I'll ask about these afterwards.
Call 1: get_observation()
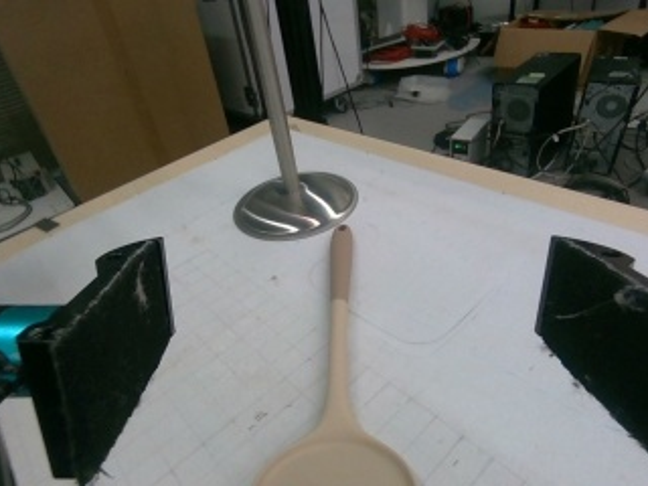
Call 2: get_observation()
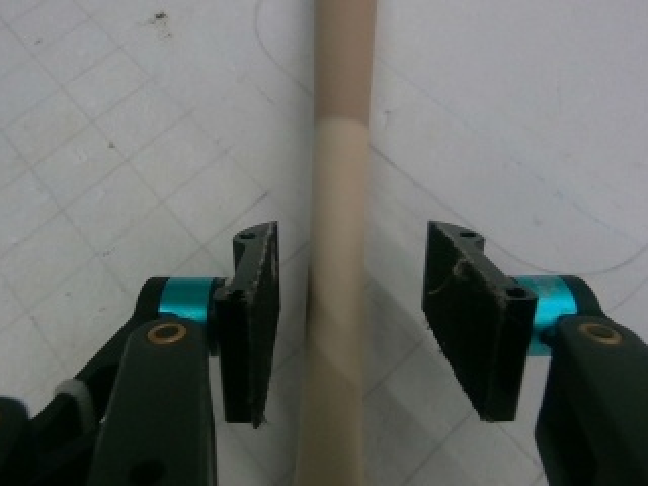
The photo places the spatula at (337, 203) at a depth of 0.1 meters.
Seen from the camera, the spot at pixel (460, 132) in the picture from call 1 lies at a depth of 1.8 meters.
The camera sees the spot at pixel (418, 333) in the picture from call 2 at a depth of 0.1 meters.
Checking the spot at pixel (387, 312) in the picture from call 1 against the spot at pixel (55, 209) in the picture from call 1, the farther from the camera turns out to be the spot at pixel (55, 209) in the picture from call 1.
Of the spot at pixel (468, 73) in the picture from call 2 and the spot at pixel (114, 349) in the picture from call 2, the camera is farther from the spot at pixel (468, 73) in the picture from call 2.
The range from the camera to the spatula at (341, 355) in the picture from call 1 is 0.3 meters.
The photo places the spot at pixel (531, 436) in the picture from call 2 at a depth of 0.1 meters.
